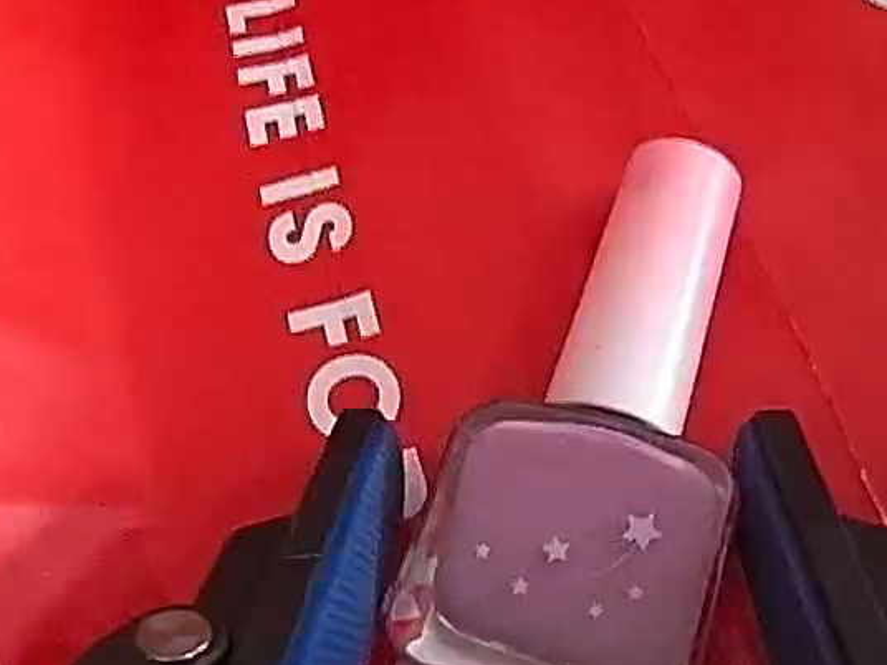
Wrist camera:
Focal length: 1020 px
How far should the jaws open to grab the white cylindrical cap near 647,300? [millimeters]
16 mm
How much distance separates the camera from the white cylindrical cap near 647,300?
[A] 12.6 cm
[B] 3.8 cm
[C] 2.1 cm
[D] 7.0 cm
[A]
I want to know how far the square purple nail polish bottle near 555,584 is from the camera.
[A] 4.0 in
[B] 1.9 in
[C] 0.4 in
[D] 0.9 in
[A]
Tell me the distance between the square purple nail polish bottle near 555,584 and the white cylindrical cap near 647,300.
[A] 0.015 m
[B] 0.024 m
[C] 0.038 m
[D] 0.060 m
[C]
